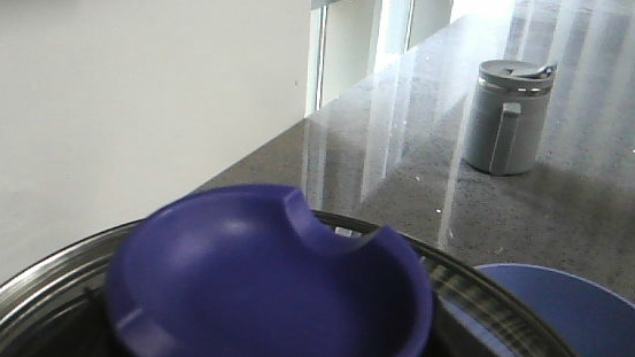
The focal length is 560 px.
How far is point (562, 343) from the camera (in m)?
0.152
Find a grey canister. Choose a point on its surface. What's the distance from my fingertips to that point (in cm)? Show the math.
Where the fingertips would meet: at (266, 320), depth ≈ 11.6 cm
Grey canister: at (513, 87), depth ≈ 64.8 cm
Ahead = object depth − fingertip depth = 64.8 − 11.6 = 53.2 cm
Right of the fingertips ≈ 28.0 cm
Down from the fingertips ≈ -11.5 cm
Straight-line distance = √(ahead² + right² + down²) = √(53.2² + 28.0² + (-11.5)²) = 61.2 cm
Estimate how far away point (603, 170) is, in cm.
70.0
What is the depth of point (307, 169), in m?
0.688
